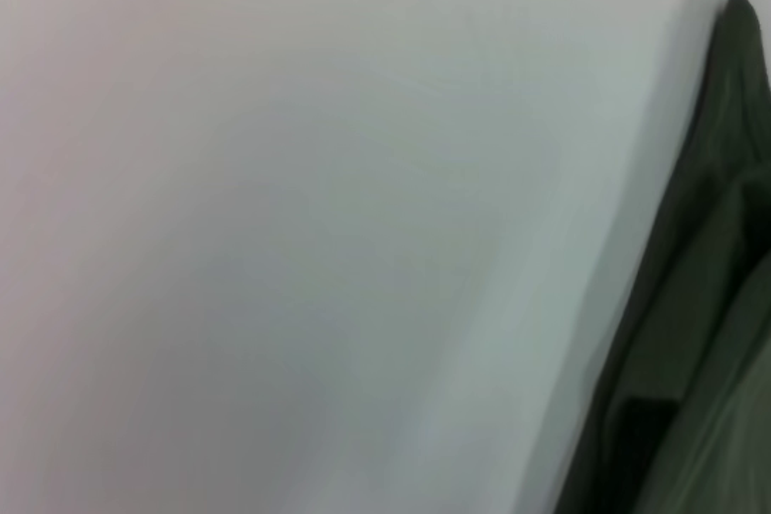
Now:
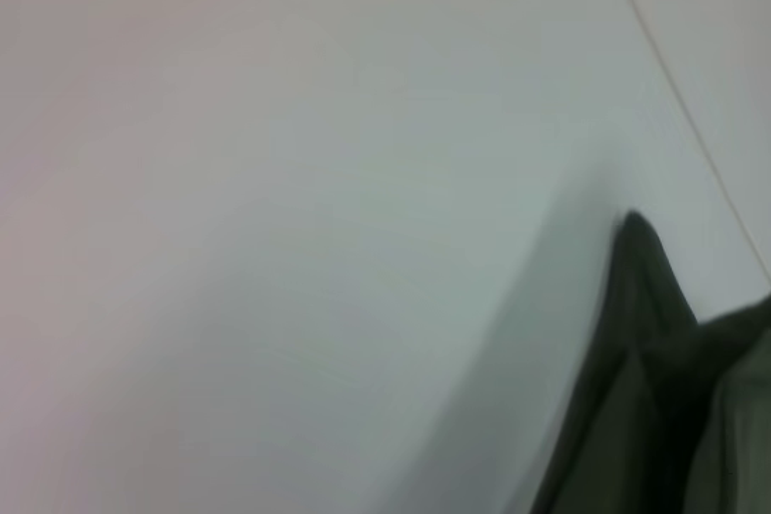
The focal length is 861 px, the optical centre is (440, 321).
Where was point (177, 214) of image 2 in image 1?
out of view
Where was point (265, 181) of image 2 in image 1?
out of view
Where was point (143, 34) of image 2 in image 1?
out of view
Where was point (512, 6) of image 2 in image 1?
out of view
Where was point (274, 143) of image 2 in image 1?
out of view
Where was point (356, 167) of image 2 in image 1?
out of view
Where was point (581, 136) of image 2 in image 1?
out of view
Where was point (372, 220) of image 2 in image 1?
out of view
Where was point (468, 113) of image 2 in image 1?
out of view
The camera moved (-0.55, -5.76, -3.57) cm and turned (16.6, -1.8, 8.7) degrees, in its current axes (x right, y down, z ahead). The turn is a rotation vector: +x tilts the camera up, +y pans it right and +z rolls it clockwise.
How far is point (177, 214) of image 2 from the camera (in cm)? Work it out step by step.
In image 1: out of view, so can't triangulate
Depth ≈ 16.8 cm
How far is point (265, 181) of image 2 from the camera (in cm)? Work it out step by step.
In image 1: out of view, so can't triangulate
Depth ≈ 18.9 cm
